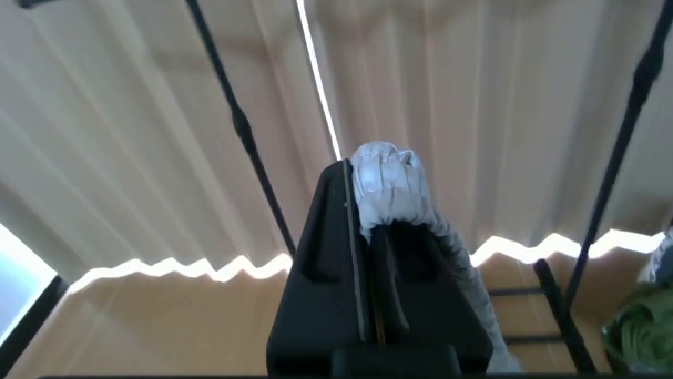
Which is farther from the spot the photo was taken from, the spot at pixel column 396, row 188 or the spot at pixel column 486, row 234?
The spot at pixel column 486, row 234.
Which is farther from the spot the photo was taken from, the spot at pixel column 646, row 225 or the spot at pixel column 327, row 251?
The spot at pixel column 646, row 225.
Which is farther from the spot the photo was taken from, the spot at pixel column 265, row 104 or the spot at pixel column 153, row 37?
The spot at pixel column 265, row 104.
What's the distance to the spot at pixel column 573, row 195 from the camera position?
1151 mm.
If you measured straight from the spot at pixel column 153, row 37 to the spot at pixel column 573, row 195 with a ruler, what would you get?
1275 mm.
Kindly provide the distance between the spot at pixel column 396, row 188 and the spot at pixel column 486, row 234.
1338 mm.
